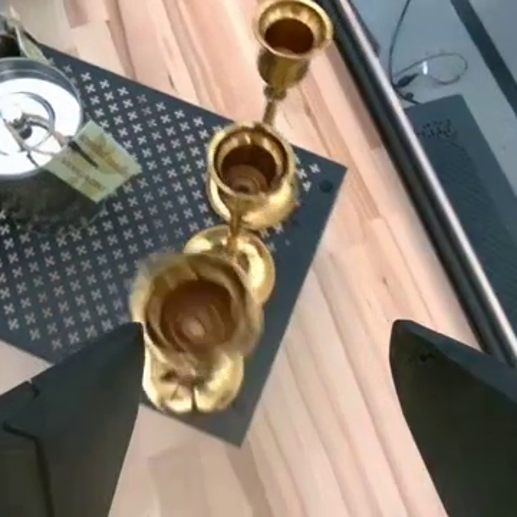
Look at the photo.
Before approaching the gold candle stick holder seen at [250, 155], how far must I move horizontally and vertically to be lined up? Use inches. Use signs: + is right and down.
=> [+0.0, -1.2]
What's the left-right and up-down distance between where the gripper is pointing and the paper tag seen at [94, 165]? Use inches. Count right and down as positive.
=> [-3.3, -0.6]
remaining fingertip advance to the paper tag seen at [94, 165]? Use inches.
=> 6.3
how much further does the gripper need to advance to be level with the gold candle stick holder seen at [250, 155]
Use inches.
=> 3.7
